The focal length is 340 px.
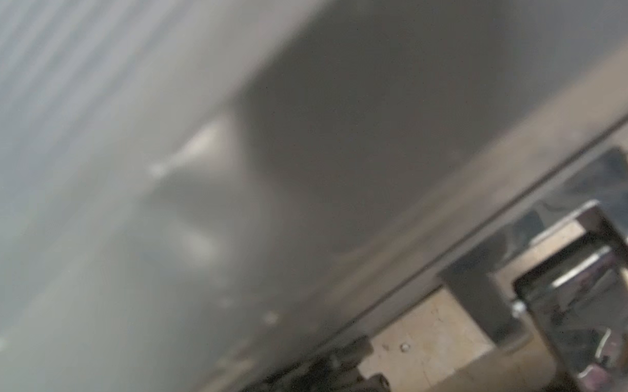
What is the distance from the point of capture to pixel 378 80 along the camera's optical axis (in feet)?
0.126

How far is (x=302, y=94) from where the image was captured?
4.0cm

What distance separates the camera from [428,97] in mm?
38

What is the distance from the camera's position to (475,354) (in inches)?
3.49

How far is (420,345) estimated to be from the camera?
0.096 meters

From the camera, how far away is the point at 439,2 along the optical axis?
3.6 cm

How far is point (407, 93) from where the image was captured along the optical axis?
0.125 feet

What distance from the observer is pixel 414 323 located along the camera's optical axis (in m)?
0.097

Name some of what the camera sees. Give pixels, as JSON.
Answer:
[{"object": "chrome handle", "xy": [594, 328]}]

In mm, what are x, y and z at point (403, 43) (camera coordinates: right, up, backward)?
(10, 15, -37)

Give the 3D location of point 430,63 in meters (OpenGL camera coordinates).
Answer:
(0.013, 0.013, -0.037)
